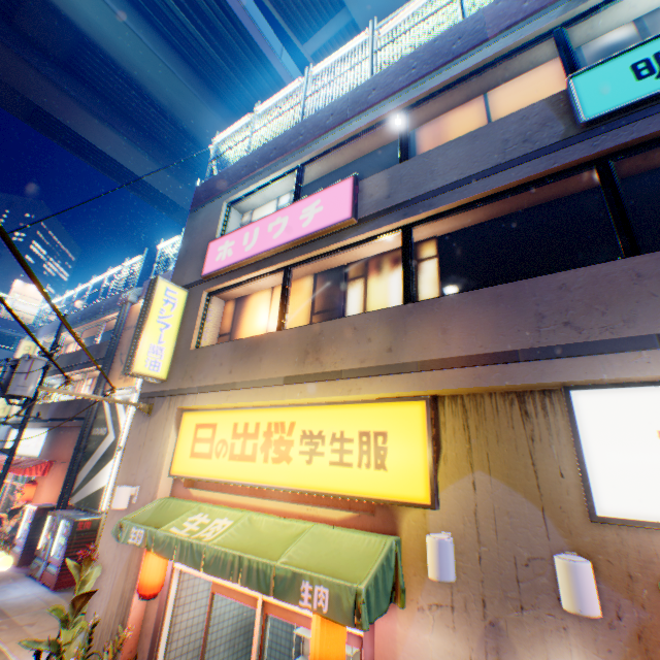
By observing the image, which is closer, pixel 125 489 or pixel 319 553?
pixel 319 553

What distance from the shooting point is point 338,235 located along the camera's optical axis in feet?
21.4

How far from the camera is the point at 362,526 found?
4.62 meters

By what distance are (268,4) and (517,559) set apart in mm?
22358

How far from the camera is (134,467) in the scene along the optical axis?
7633mm

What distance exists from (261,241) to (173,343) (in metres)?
3.48

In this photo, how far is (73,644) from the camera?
19.0 ft

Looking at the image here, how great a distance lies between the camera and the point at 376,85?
7523mm

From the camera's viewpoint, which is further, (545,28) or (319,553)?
(545,28)

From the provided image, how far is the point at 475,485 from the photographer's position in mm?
4051

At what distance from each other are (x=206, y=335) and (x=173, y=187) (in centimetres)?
2348

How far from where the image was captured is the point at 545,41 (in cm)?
573

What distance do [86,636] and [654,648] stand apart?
326 inches

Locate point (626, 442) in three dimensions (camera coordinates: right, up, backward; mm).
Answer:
(2985, -1137, -3322)

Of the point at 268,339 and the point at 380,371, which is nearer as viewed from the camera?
the point at 380,371

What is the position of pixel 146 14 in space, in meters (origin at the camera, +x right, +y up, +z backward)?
(-9.72, 16.74, -17.53)

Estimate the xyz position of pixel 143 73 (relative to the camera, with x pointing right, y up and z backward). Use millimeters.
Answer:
(-10567, 14548, -18734)

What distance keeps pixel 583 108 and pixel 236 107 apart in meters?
22.9

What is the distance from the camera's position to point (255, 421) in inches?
245

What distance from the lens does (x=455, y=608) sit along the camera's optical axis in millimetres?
3748

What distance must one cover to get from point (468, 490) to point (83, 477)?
52.0ft

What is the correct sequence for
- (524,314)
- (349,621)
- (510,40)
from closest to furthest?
(349,621), (524,314), (510,40)

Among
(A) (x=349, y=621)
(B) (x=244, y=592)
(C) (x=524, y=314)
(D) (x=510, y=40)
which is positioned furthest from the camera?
(D) (x=510, y=40)
